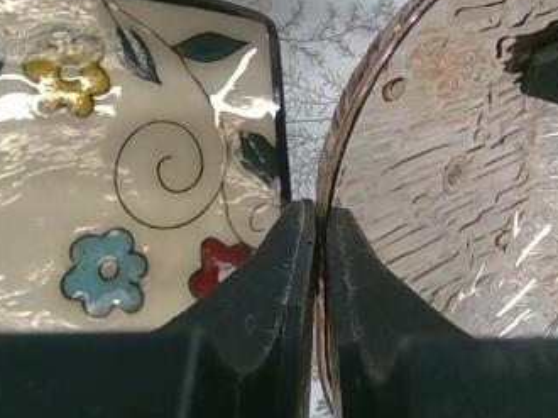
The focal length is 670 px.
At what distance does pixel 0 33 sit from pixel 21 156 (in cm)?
4.6

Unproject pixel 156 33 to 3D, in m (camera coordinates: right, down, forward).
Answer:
(-0.052, -0.075, 0.282)

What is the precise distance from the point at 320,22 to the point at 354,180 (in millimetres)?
220

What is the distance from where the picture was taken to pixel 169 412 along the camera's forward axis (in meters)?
0.03

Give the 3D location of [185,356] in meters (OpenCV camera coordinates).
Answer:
(-0.005, 0.007, 0.035)

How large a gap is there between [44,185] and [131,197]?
3.6 cm

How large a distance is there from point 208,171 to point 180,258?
0.133ft

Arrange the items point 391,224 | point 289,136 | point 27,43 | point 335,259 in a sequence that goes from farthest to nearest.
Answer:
point 289,136 > point 27,43 > point 391,224 > point 335,259

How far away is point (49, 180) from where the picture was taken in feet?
0.85

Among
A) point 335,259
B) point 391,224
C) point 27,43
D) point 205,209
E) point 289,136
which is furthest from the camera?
point 289,136

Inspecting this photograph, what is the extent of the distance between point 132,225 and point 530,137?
161 millimetres

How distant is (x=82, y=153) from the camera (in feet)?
0.88

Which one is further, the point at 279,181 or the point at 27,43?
the point at 279,181

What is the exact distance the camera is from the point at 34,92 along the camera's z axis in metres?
0.25

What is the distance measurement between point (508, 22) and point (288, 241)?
0.390 feet

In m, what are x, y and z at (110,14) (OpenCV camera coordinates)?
(-0.068, -0.079, 0.268)

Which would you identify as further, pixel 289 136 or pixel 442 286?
pixel 289 136

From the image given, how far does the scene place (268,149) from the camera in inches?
12.55

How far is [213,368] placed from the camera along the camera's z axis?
0.04 m

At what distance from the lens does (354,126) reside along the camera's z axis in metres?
0.15

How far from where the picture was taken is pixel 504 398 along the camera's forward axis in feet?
0.11

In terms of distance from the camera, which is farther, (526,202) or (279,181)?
(279,181)

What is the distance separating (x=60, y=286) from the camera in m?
0.26
